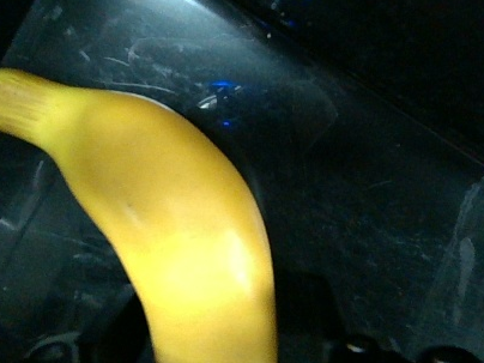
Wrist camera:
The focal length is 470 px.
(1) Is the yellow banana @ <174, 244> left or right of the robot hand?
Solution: left
